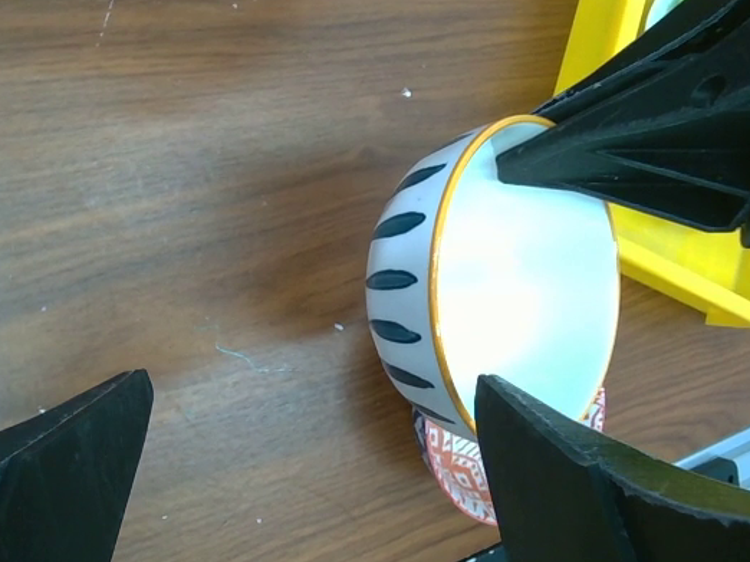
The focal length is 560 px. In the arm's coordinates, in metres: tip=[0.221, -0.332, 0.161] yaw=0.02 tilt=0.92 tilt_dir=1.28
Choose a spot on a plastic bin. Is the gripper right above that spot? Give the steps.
Plastic bin: at (608, 13)
Where the gripper would land: (212, 352)
Offset right in the picture ≈ 0.221 m
Offset up in the picture ≈ 0.199 m
Picture right, in the arm's axes = (cos(yaw), sin(yaw)) = (cos(0.02), sin(0.02)) = (1.000, 0.020)
Picture up, in the arm's axes = (-sin(yaw), cos(yaw)) = (-0.020, 1.000)
Move = offset right × picture right + offset up × picture up = 0.221 × (1.000, 0.020) + 0.199 × (-0.020, 1.000) = (0.217, 0.203) m
Target = tip + move = (0.221, -0.332) + (0.217, 0.203) = (0.438, -0.129) m
Length of the move = √(0.217² + 0.203²) = 0.297 m
Lined up (within 0.02 m)? 0.297 ≥ 0.02, so no
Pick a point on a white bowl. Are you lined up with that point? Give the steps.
White bowl: at (493, 276)
Where the gripper would land: (212, 352)
Offset right in the picture ≈ 0.091 m
Offset up in the picture ≈ 0.035 m
Picture right, in the arm's axes = (cos(yaw), sin(yaw)) = (cos(0.02), sin(0.02)) = (1.000, 0.020)
Picture up, in the arm's axes = (-sin(yaw), cos(yaw)) = (-0.020, 1.000)
Move = offset right × picture right + offset up × picture up = 0.091 × (1.000, 0.020) + 0.035 × (-0.020, 1.000) = (0.090, 0.037) m
Target = tip + move = (0.221, -0.332) + (0.090, 0.037) = (0.311, -0.295) m
Length of the move = √(0.090² + 0.037²) = 0.097 m
Lined up (within 0.02 m)? 0.097 ≥ 0.02, so no
